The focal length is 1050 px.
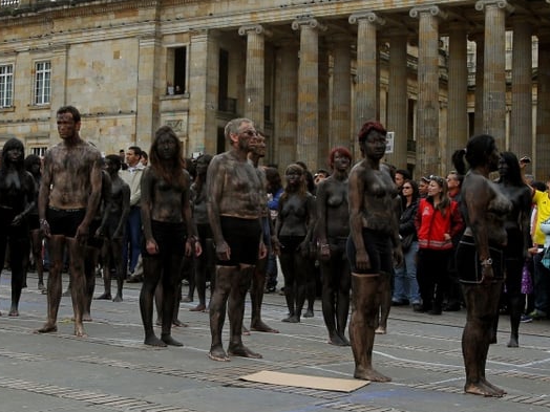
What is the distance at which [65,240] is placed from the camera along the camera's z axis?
11345mm

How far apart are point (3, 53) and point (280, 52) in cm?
1438

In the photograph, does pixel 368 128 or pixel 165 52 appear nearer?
pixel 368 128

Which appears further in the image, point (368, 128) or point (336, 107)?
point (336, 107)

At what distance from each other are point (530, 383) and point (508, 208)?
5.76 feet

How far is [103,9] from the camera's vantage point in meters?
48.0

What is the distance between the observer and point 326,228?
486 inches

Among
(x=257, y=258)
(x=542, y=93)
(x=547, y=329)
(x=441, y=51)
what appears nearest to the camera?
(x=257, y=258)

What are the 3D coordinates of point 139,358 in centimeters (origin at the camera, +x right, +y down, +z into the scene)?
(-124, 139, 963)

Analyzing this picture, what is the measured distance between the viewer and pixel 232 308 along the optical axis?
1008 cm

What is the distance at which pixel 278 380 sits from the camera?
8.57 meters

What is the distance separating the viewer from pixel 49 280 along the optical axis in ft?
37.3

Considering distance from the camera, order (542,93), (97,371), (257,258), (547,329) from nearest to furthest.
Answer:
1. (97,371)
2. (257,258)
3. (547,329)
4. (542,93)

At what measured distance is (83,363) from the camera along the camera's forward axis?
911 centimetres

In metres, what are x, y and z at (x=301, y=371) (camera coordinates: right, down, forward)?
(0.23, 1.46, 9.33)

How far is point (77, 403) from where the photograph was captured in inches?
284

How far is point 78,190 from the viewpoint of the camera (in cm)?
1131

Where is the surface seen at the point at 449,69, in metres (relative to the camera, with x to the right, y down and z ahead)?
(7.23, -5.66, 44.03)

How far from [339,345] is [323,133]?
37771 millimetres

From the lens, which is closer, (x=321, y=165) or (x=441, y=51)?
(x=321, y=165)

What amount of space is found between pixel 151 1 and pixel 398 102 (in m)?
11.9

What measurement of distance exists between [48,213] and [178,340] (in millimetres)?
1981

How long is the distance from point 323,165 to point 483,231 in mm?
37319
